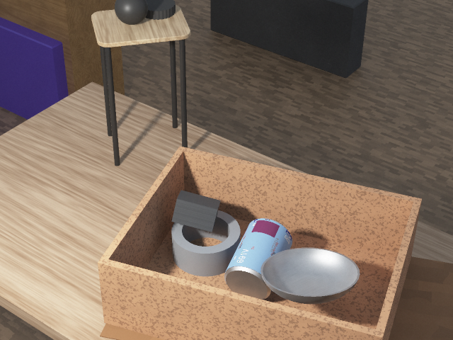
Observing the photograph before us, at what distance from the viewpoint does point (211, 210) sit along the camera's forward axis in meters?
1.33

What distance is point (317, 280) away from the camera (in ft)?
4.13

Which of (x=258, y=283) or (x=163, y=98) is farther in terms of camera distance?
(x=163, y=98)

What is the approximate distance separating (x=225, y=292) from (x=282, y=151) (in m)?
1.63

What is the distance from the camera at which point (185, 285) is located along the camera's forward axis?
115.6 centimetres

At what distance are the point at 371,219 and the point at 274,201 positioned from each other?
0.525ft

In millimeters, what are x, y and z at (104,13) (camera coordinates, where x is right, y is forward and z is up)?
(-214, 1506, 274)

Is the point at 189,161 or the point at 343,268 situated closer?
the point at 343,268

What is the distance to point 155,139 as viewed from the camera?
5.408ft

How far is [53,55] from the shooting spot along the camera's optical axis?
262.3 cm

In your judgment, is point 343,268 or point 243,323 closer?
point 243,323

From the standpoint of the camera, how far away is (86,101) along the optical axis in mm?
1754

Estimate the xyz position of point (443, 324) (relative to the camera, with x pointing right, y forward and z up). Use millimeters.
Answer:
(320, 1265, -228)

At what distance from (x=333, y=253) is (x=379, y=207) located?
0.12 meters

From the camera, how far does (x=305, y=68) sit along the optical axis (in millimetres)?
3180

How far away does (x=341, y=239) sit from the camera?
139.8 centimetres

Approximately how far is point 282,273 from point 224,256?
10.5cm
